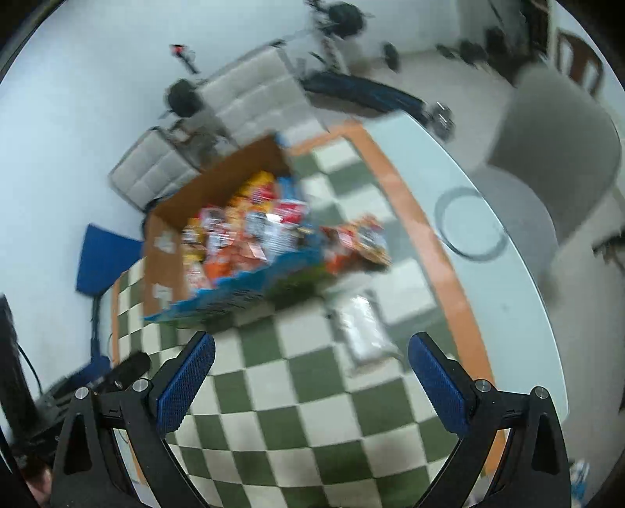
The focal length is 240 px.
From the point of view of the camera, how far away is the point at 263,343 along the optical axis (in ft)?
1.192

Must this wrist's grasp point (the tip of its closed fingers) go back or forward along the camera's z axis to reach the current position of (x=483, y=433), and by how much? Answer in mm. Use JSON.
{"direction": "back", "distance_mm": 85}

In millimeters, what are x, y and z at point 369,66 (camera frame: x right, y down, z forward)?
(547, -1878, 1658)

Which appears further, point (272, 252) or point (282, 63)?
point (282, 63)

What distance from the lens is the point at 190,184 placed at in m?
0.419

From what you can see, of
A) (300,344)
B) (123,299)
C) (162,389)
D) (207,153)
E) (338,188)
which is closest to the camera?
(162,389)

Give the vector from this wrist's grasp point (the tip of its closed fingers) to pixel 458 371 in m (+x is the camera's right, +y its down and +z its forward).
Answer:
(0.055, 0.004, -0.056)

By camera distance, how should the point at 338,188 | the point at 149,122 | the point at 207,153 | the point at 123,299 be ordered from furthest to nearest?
the point at 207,153 > the point at 149,122 > the point at 123,299 > the point at 338,188

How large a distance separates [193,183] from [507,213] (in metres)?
0.814

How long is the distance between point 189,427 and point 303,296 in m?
0.363

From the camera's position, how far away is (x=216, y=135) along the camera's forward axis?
184.5 centimetres

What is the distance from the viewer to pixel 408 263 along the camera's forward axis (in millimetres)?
324

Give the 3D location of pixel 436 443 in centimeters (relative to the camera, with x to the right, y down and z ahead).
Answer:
(16.6, 23.8, 22.3)

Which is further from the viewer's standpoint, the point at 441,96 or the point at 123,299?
the point at 441,96

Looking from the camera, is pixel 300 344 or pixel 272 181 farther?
pixel 272 181

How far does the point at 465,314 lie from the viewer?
0.270 m

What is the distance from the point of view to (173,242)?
467mm

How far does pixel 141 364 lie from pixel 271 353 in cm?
25.4

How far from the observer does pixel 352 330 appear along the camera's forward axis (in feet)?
0.980

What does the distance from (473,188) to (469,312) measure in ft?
0.673

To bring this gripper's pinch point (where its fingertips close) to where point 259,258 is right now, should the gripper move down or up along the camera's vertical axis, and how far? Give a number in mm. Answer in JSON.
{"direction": "up", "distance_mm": 47}

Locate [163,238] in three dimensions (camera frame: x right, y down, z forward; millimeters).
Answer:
(-314, -56, 444)

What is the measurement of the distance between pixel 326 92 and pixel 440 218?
5.540 feet

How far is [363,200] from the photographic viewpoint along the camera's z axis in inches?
15.02

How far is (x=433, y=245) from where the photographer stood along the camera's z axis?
0.317 meters

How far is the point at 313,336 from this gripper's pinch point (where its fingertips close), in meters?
0.221

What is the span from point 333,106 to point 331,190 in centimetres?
161.0
